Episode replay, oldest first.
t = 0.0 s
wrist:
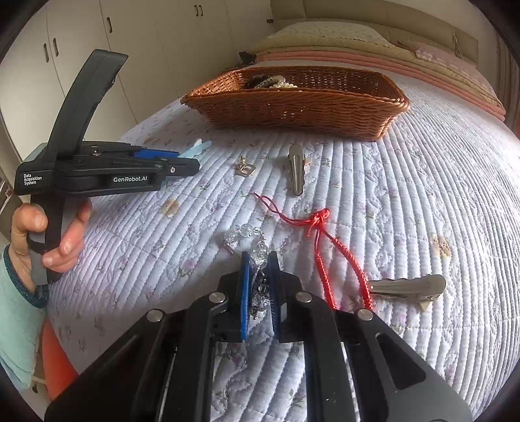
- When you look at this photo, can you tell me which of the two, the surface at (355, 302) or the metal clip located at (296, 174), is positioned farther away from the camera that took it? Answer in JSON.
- {"answer": "metal clip located at (296, 174)"}
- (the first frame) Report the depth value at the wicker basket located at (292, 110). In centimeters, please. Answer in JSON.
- {"answer_cm": 19.7}
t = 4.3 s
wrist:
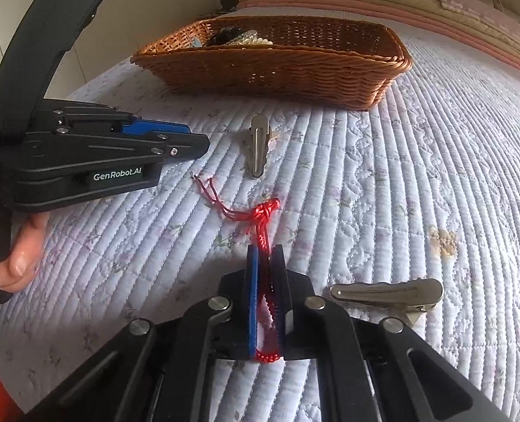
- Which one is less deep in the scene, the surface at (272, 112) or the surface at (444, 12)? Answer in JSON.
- {"answer": "surface at (272, 112)"}
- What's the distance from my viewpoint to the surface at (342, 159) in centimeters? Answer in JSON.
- {"answer_cm": 17.1}
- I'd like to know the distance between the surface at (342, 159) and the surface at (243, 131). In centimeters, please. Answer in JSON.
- {"answer_cm": 8.3}
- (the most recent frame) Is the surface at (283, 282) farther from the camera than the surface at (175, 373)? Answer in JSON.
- {"answer": true}
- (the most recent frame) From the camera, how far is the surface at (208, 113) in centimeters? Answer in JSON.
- {"answer_cm": 22.5}
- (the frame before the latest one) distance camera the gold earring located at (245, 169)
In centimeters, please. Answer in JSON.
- {"answer_cm": 19.5}
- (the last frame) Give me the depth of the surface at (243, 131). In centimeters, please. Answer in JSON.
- {"answer_cm": 20.0}
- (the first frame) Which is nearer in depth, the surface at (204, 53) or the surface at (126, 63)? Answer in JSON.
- {"answer": "surface at (126, 63)"}
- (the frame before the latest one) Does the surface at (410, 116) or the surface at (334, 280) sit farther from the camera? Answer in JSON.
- {"answer": "surface at (410, 116)"}
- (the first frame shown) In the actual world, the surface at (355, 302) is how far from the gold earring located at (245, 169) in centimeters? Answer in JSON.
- {"answer_cm": 15.2}
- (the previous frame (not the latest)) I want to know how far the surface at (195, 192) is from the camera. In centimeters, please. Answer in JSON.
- {"answer_cm": 18.1}
